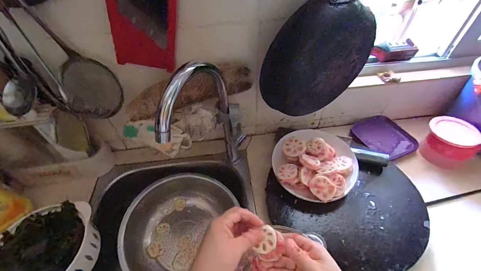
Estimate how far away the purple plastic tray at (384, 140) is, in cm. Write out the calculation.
Opposite edges: (361, 119), (407, 154)
Physical size ≈ 17.3 cm
Size in pixels = sqrt((407 - 361)^2 + (154 - 119)^2) = 58 px
Focal length ≈ 220 px
Distance from the camera = focal length * physical size / size in pixels = 220 * 17.3 / 58 = 65.6 cm
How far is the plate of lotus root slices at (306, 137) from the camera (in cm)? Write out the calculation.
Opposite edges: (271, 165), (358, 165)
Physical size ≈ 20.5 cm
Size in pixels = 358 - 271 = 87 px
Distance from the camera = focal length * physical size / size in pixels = 220 * 20.5 / 87 = 51.8 cm
